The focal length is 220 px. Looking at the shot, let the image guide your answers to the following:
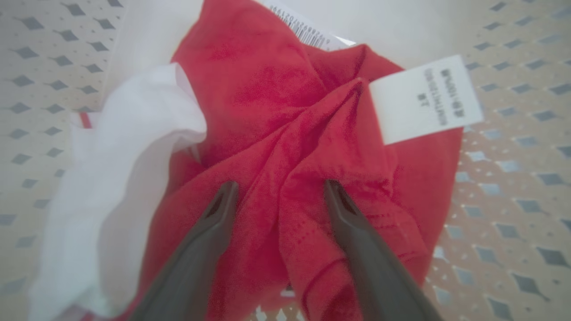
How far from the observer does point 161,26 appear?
13.6 centimetres

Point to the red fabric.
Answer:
[277, 116]

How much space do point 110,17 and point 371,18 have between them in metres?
0.168

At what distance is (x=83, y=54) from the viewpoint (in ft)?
0.382

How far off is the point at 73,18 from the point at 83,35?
0.011 metres

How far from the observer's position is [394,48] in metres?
0.156

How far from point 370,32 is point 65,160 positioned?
0.728 feet

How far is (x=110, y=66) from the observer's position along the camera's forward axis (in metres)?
0.132

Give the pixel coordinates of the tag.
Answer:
(426, 98)

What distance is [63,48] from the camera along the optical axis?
10.5 centimetres

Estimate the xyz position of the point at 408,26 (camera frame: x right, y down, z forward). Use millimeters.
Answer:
(85, -101, 148)

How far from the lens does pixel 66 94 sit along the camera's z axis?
0.386ft

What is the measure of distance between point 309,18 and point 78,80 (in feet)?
0.493

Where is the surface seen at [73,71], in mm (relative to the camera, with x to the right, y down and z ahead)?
(-122, -57, 116)

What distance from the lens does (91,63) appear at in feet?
0.403

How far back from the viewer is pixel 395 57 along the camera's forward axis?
0.515 feet
